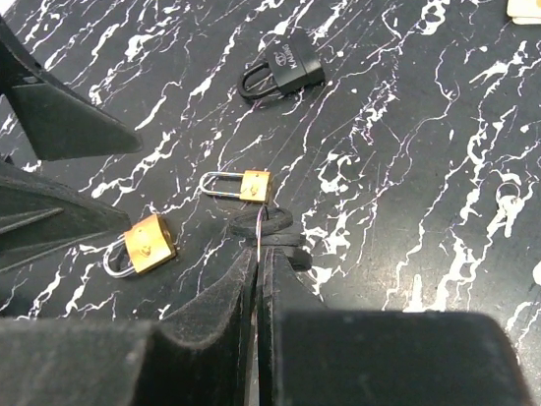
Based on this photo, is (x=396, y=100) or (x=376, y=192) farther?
(x=396, y=100)

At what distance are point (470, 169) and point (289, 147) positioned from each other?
16.5 cm

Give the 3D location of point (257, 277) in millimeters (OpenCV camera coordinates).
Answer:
(-4, 21, 110)

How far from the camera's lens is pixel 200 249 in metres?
0.374

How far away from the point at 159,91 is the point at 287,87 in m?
0.160

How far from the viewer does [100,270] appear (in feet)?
1.304

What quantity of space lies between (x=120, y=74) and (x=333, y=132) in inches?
11.11

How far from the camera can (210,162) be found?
1.321ft

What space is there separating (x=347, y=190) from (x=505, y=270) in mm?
143

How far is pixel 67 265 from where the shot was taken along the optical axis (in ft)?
1.347

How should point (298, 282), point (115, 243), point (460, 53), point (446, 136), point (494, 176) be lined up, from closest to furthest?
point (298, 282)
point (494, 176)
point (446, 136)
point (460, 53)
point (115, 243)

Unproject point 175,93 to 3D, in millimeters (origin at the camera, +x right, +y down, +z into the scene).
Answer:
(-108, -124, 446)

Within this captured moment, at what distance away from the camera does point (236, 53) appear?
441 millimetres

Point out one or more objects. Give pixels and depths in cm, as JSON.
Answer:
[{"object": "black padlock", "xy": [285, 65], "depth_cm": 38.5}, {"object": "larger", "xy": [148, 244], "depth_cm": 37.2}]

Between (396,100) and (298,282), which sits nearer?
(298,282)

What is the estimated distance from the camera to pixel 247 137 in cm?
40.1

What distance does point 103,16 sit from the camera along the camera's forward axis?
52.6 centimetres

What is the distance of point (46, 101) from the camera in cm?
26.1
